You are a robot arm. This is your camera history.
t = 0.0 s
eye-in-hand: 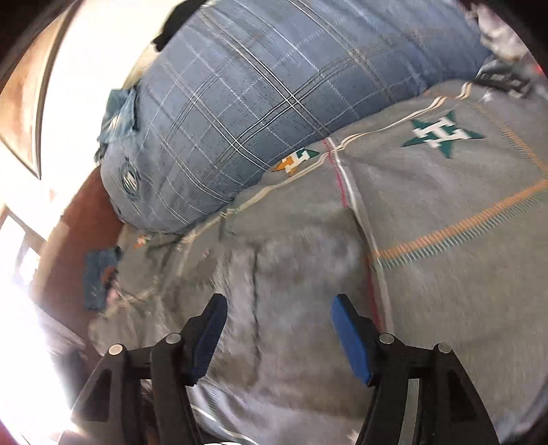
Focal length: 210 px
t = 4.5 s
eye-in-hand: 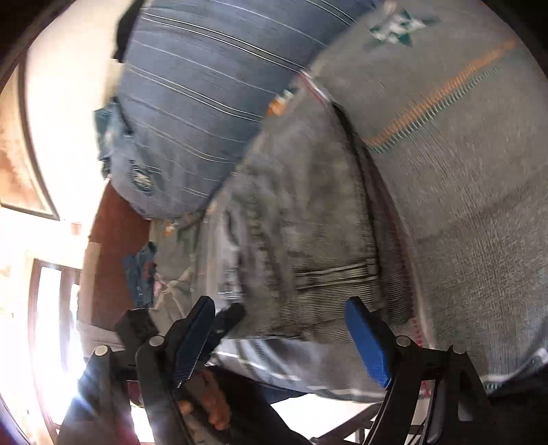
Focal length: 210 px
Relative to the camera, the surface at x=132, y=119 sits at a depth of 42.7 centimeters.
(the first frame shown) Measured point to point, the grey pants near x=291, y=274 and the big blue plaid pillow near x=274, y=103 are 30.9 centimeters apart.
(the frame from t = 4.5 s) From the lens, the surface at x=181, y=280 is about 64.8 centimeters away.
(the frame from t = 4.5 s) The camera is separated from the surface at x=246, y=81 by 31.8 centimeters.
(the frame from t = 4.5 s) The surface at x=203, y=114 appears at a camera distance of 38.9 centimeters.
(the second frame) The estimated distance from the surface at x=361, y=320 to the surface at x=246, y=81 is 41.5 centimeters.
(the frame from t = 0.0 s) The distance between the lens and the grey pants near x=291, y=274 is 22.7 centimeters.
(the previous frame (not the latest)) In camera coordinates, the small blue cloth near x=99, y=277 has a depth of 56.7 centimeters.
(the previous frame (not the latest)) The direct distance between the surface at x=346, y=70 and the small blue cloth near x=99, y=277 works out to 93.5 centimeters.
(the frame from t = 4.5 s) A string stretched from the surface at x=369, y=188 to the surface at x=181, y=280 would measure 65.6 centimeters.
